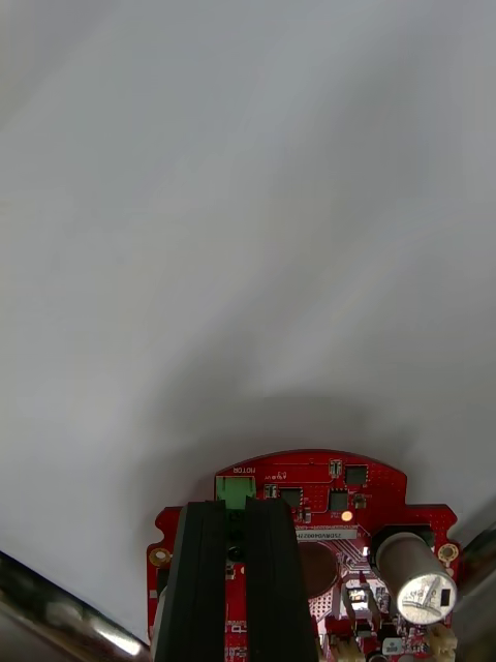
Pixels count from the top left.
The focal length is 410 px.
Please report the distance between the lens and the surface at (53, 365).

Approximately 112 mm.

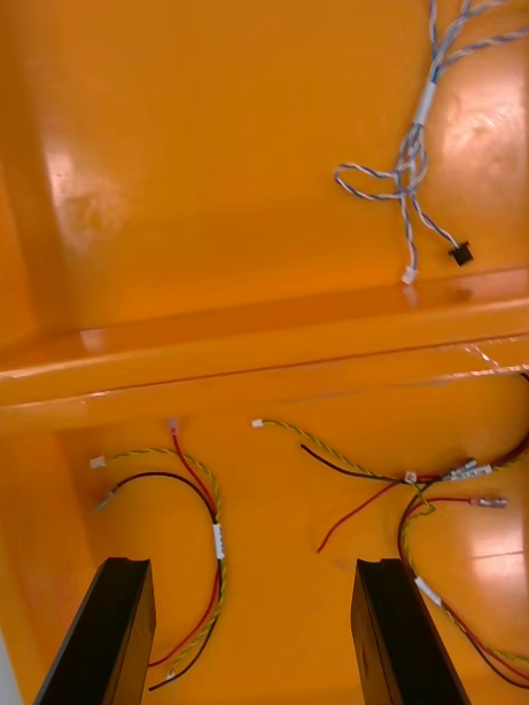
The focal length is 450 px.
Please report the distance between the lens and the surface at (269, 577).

Approximately 281 mm.

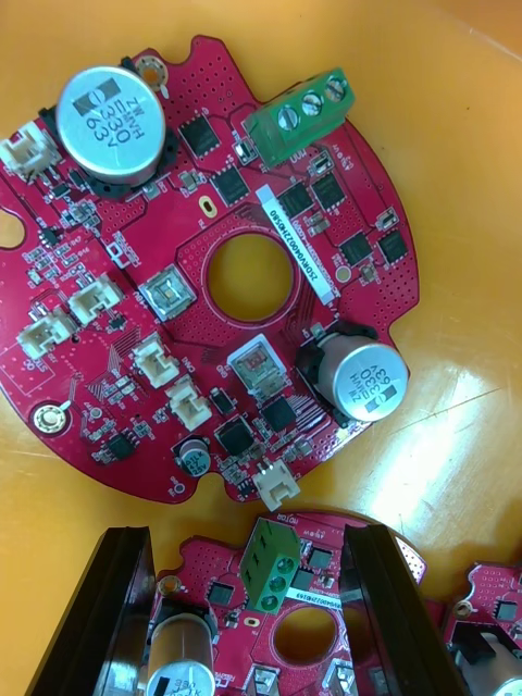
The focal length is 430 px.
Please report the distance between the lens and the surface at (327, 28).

Approximately 84 mm.

